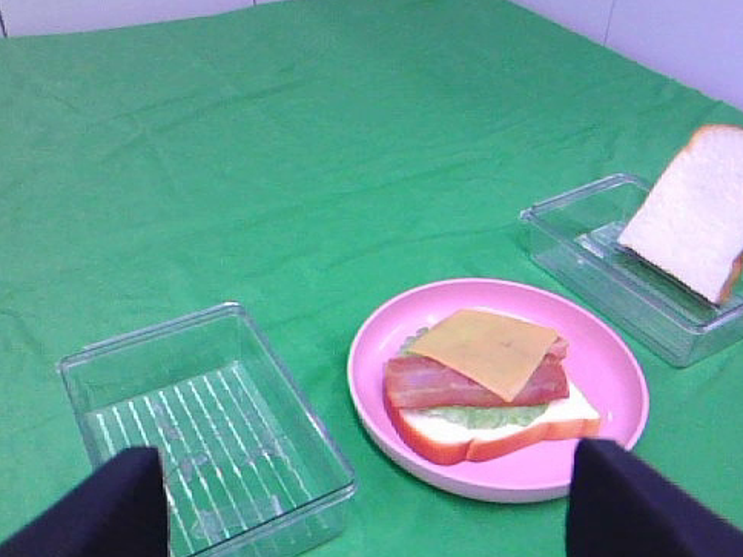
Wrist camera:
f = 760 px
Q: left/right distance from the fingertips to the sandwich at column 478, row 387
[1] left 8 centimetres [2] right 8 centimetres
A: [2] right 8 centimetres
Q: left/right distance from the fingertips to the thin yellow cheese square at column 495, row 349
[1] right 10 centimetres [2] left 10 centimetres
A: [1] right 10 centimetres
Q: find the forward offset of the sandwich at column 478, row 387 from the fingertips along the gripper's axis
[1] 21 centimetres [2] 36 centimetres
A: [2] 36 centimetres
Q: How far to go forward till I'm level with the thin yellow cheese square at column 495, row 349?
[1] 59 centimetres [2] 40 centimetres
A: [2] 40 centimetres
